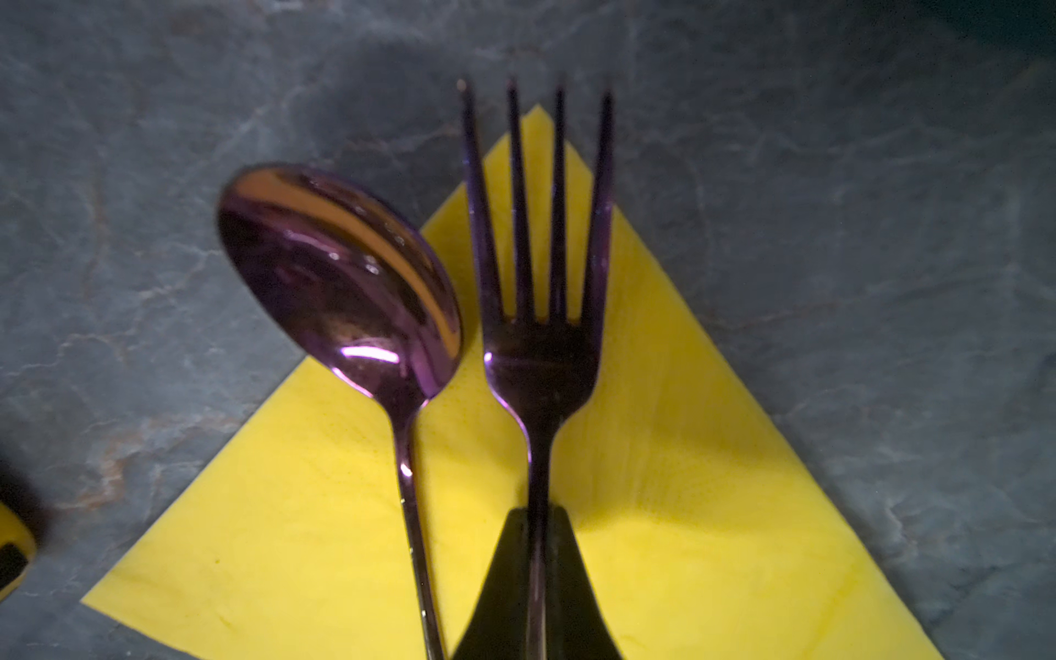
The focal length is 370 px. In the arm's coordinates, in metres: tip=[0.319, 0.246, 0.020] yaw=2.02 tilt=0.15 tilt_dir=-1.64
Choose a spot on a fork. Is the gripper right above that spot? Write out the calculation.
Fork: pixel (540, 356)
Where the gripper would land: (532, 510)
Offset right in the picture ≈ 0.003 m
Offset up in the picture ≈ 0.048 m
Picture right, in the arm's axes = (cos(yaw), sin(yaw)) = (cos(2.02), sin(2.02)) = (-0.434, 0.901)
Picture up, in the arm's axes = (-sin(yaw), cos(yaw)) = (-0.901, -0.434)
Move = offset right × picture right + offset up × picture up = 0.003 × (-0.434, 0.901) + 0.048 × (-0.901, -0.434) = (-0.045, -0.018) m
Goal = tip + move = (0.319, 0.246) + (-0.045, -0.018) = (0.274, 0.228) m
Length of the move = √((-0.045)² + (-0.018)²) = 0.048 m
Lined up (within 0.02 m)? 0.048 ≥ 0.02, so no
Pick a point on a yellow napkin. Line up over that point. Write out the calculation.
Yellow napkin: pixel (731, 567)
Where the gripper would land: (532, 510)
Offset right in the picture ≈ 0.053 m
Offset up in the picture ≈ -0.012 m
Picture right, in the arm's axes = (cos(yaw), sin(yaw)) = (cos(2.02), sin(2.02)) = (-0.434, 0.901)
Picture up, in the arm's axes = (-sin(yaw), cos(yaw)) = (-0.901, -0.434)
Move = offset right × picture right + offset up × picture up = 0.053 × (-0.434, 0.901) + (-0.012) × (-0.901, -0.434) = (-0.012, 0.053) m
Goal = tip + move = (0.319, 0.246) + (-0.012, 0.053) = (0.307, 0.299) m
Length of the move = √((-0.012)² + 0.053²) = 0.054 m
Lined up before moving (within 0.02 m)? 0.054 ≥ 0.02, so no
